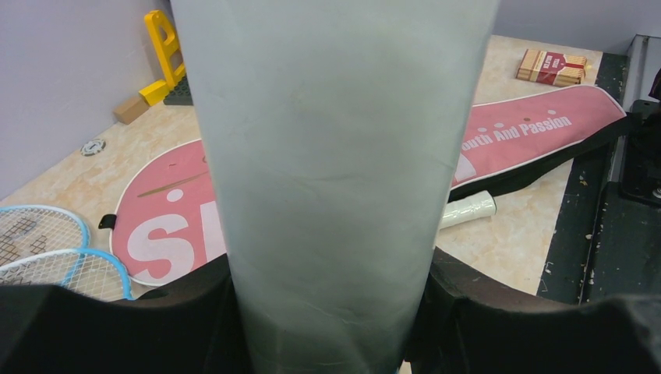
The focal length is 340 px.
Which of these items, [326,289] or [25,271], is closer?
[326,289]

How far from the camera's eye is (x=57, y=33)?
49.8cm

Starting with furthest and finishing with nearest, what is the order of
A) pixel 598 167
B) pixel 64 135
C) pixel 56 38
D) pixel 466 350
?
pixel 64 135 → pixel 56 38 → pixel 598 167 → pixel 466 350

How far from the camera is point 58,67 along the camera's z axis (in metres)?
0.512

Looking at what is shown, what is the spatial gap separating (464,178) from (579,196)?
144 millimetres

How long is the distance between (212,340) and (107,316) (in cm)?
3.7

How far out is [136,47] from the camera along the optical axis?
599 mm

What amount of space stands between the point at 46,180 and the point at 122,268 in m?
0.284

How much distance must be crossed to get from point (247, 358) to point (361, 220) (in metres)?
0.066

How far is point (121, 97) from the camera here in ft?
1.995

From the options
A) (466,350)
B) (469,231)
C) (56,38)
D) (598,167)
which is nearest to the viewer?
(466,350)

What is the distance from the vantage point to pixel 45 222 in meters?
0.467

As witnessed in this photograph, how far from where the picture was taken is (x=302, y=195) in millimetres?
62

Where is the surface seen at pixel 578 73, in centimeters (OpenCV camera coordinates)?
(38.5, -18.0, 52.8)

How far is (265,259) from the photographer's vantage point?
72mm

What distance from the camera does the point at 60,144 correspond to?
0.550 meters

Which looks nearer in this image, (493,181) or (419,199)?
(419,199)

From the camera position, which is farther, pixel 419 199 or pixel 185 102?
pixel 185 102

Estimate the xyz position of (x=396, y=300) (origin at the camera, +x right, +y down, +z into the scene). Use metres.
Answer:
(0.014, 0.027, 0.080)

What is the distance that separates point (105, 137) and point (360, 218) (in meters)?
0.671

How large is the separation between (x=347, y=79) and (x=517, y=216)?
40.8cm

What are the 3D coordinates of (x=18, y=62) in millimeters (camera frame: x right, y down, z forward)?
(-451, -177, 473)

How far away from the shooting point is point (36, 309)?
35mm
